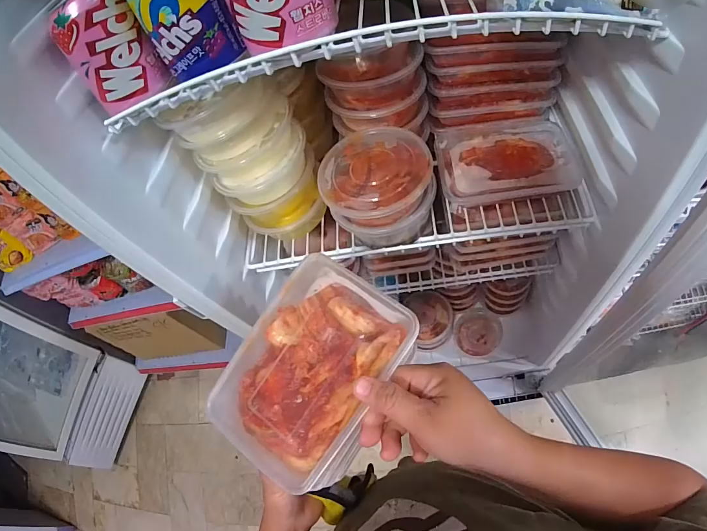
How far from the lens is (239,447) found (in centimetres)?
28.9

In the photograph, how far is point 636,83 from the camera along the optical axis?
10.12 inches

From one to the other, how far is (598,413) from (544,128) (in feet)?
3.734

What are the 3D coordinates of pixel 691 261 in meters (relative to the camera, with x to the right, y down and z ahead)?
(0.265, -0.011, 0.233)

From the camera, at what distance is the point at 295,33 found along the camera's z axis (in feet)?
0.717

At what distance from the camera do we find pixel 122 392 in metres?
1.479

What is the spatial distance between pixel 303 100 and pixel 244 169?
0.477ft

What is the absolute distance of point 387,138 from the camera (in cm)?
41.7

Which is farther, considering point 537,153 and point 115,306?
point 115,306

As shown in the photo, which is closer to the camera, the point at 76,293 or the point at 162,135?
the point at 162,135

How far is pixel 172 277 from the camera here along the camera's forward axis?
0.409 m

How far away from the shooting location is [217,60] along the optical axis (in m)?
0.242

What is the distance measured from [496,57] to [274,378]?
1.366ft

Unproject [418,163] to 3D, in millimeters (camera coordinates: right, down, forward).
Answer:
(63, -104, 391)

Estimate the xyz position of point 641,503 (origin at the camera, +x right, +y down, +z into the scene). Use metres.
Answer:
(0.216, 0.183, 0.206)

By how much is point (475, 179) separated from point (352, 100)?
0.172 metres

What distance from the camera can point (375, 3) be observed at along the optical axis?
0.386m

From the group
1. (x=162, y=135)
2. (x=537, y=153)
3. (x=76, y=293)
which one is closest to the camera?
(x=162, y=135)

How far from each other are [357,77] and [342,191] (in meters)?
0.119

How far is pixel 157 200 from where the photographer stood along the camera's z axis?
1.190 ft

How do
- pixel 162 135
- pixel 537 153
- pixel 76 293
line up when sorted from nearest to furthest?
pixel 162 135, pixel 537 153, pixel 76 293

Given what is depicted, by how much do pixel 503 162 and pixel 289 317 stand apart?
1.035 feet
